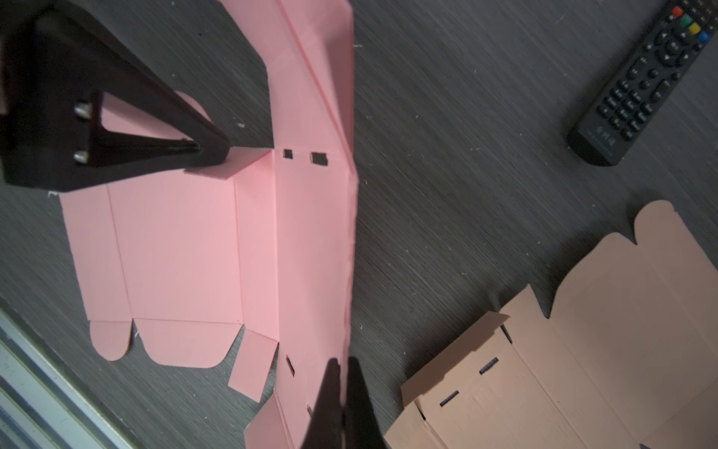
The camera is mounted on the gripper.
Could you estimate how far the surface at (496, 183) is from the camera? I'd estimate 22 cm.
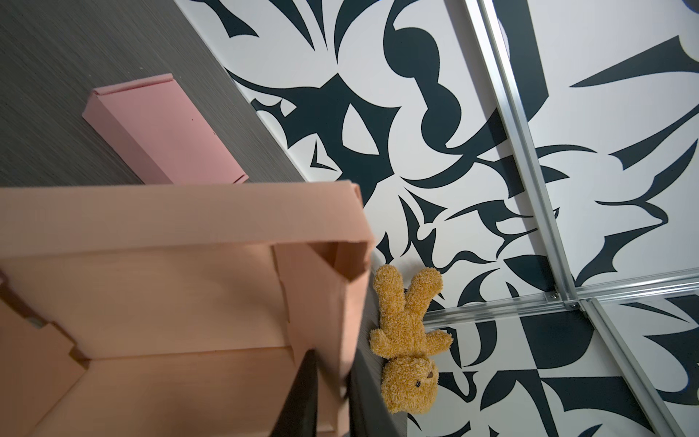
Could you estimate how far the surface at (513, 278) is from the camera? I'd estimate 65 cm.
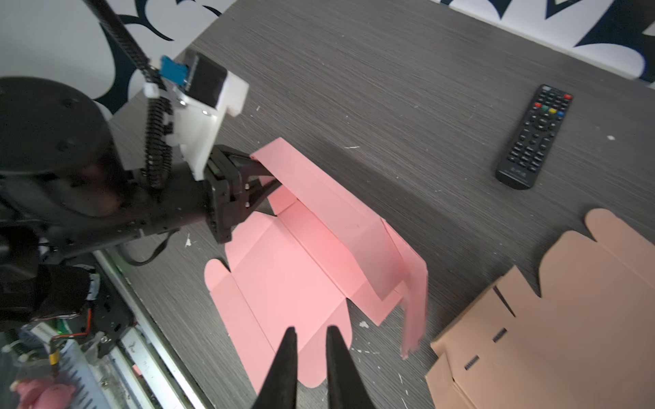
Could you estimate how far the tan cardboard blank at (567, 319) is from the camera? I'd estimate 26 cm.
